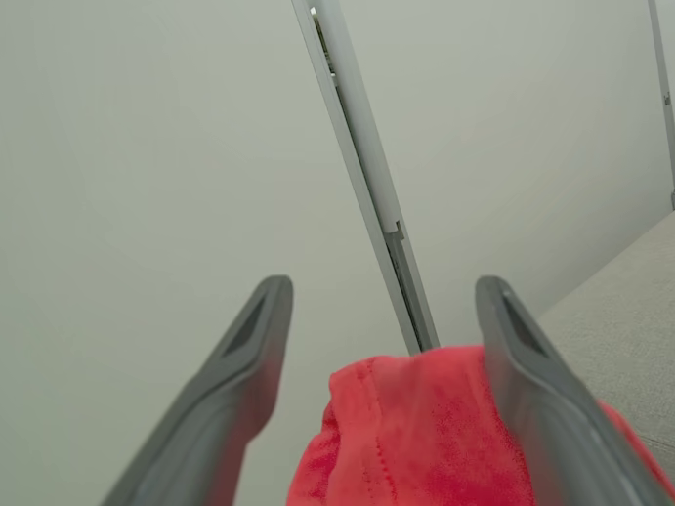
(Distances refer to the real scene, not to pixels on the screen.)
The distance of point 656,443 from point 58,261 is about 63.4 cm.
The distance from the camera to point 645,139 is 123.6 cm.
As far as I can tell, point 10,310 is 53.6 cm from the camera.
Measured from the camera, the farther of point 653,384 and point 285,471 is point 285,471.
Point 58,261 appears at a camera distance of 55.7 cm.
